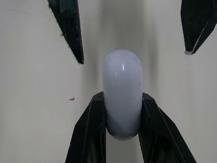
Give me the depth of the spot at pixel (65,101). In cm, please. Reply in plain English. Answer: I'd estimate 16.0 centimeters.
What's farther from the viewpoint: the white earbud case at (122,75) or the spot at pixel (110,47)? Reply in plain English. Answer: The spot at pixel (110,47) is farther.
Judging from the image, how far is the white earbud case at (122,75) from the spot at pixel (125,72) in cm? Reply in plain English. Answer: Around 0.2 centimeters, point to point.
Which one is closer to the lens, the spot at pixel (133,111) or the spot at pixel (155,87), in this image? Reply in plain English. Answer: It looks like the spot at pixel (133,111) is nearer.
